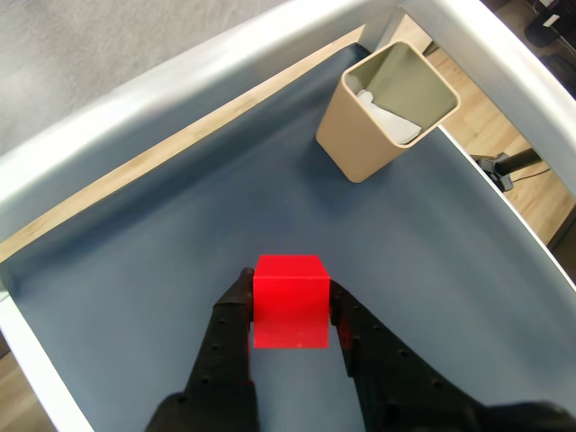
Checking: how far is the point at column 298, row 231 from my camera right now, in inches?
Somewhere near 11.6 in.
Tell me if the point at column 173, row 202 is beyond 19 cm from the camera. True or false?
true
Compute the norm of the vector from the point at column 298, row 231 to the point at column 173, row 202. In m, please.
The distance is about 0.092 m.
